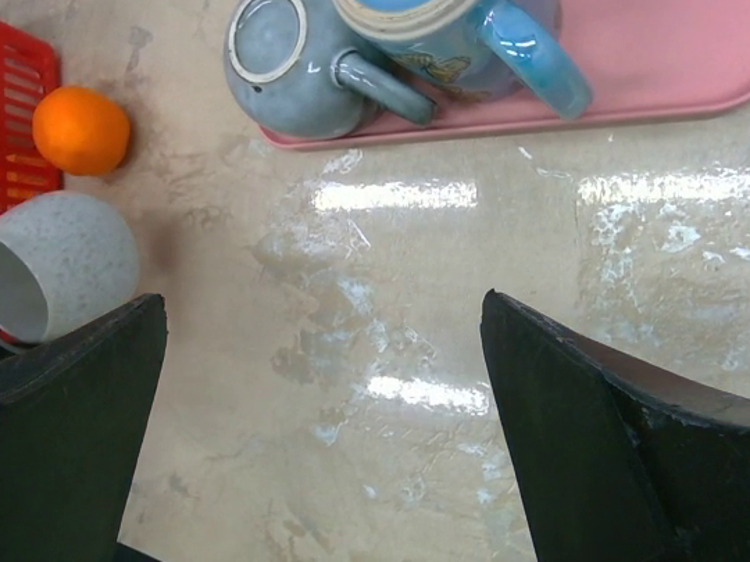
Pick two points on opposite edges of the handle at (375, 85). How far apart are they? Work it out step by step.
Real span ≈ 6.1 cm
Edge pixels: (335, 60), (431, 121)
Apparent span = √((431 − 335)² + (121 − 60)²) = 114 px
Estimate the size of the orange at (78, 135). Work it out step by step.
Real span ≈ 7.0 cm
Edge pixels: (61, 169), (99, 94)
Apparent span = √((99 − 61)² + (169 − 94)²) = 84 px
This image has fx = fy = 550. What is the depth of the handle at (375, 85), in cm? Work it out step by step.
Depth = focal length × real span / apparent span = 550 × 6.1 / 114 = 29.4 cm
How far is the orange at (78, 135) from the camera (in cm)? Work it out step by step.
Depth = focal length × real span / apparent span = 550 × 7.0 / 84 = 45.8 cm
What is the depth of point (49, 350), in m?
0.101
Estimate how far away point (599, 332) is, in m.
0.288
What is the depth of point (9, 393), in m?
0.080
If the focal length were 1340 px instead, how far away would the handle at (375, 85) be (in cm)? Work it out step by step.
Depth = focal length × real span / apparent span = 1340 × 6.1 / 114 = 71.7 cm
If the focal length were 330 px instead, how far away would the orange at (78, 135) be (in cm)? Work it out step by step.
Depth = focal length × real span / apparent span = 330 × 7.0 / 84 = 27.5 cm
